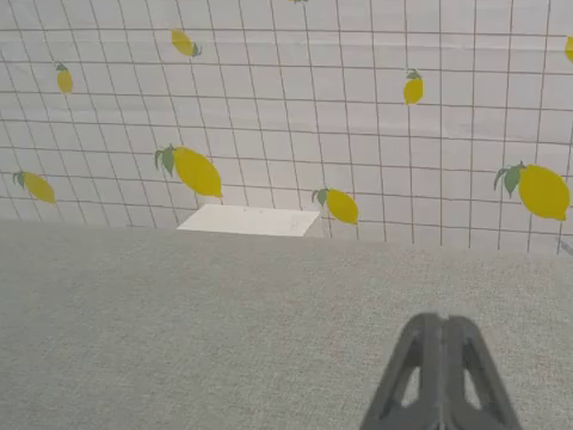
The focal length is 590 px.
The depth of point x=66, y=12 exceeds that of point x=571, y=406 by 71 centimeters.
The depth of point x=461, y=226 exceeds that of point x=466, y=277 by 50 centimeters.
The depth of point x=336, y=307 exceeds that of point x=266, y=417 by 7 centimeters.
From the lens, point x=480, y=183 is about 82 centimeters away.
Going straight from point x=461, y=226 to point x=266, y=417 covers 65 centimeters.
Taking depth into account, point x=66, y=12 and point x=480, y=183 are 65 centimeters apart.
